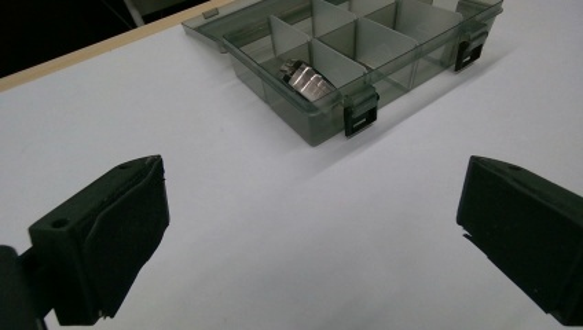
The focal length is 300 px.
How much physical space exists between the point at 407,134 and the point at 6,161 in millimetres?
322

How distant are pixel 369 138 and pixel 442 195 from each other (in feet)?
0.205

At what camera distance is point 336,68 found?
0.221 metres

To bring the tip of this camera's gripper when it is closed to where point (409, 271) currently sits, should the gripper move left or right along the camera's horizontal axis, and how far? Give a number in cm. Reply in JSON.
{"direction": "right", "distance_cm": 5.0}

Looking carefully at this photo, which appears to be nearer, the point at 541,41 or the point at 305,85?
the point at 305,85

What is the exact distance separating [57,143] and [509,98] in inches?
14.45

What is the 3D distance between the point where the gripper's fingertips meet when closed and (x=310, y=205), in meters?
0.075

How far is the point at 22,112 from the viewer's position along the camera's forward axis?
0.293 m

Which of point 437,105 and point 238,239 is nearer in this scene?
point 238,239

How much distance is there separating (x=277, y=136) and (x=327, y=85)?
58mm

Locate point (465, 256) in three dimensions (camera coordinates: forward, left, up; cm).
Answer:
(15.2, -8.9, -4.7)

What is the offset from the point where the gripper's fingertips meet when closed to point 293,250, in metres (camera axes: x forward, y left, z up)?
(0.054, 0.009, -0.046)

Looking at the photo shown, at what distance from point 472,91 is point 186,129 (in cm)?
23.0

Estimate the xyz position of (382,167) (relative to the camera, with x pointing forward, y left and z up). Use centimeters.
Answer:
(19.6, -6.0, -0.1)

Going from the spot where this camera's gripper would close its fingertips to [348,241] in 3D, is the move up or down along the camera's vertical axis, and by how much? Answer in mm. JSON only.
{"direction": "down", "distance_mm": 40}

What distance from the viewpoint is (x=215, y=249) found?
172 mm

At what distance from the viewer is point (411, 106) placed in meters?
0.230

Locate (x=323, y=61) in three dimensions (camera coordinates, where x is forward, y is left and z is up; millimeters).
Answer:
(231, -25, 80)

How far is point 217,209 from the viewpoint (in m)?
0.190

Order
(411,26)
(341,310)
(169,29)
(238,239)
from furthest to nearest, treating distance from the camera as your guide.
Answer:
(169,29) > (411,26) > (238,239) > (341,310)

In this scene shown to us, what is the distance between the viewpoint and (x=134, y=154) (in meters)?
0.233

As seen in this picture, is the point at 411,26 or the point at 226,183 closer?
the point at 226,183

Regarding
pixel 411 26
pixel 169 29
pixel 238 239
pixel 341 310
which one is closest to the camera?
pixel 341 310

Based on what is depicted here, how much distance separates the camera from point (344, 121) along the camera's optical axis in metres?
0.205

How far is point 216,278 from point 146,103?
19.2 cm

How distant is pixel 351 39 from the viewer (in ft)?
0.838

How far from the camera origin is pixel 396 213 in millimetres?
172
